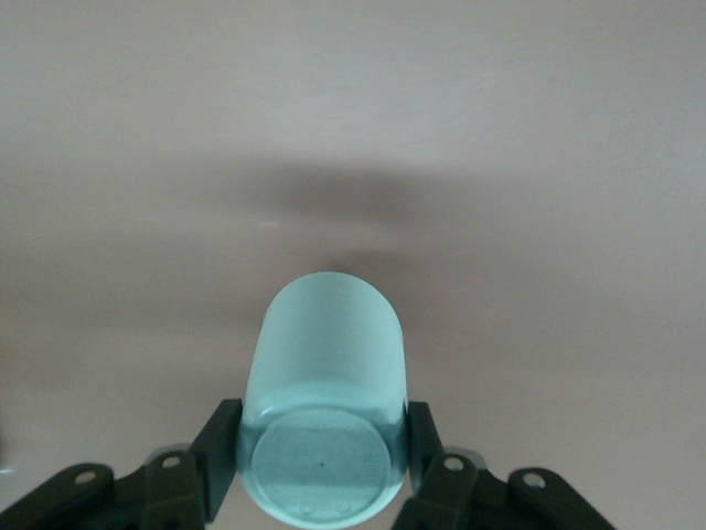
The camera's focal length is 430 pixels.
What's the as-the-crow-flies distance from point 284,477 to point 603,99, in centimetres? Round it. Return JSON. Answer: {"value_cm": 30}
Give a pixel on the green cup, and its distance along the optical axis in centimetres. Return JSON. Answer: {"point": [324, 354], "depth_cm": 15}
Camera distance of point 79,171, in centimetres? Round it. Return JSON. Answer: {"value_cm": 30}
